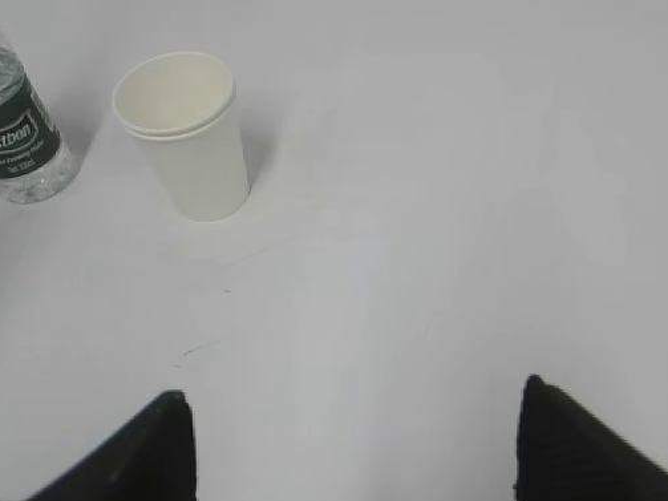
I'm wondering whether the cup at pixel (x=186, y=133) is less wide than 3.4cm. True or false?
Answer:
false
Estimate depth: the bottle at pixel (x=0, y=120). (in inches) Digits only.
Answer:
16.0
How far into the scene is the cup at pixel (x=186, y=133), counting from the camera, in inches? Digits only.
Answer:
14.4
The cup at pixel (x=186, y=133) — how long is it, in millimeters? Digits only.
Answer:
105
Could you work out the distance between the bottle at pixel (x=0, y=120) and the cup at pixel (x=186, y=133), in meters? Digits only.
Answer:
0.132
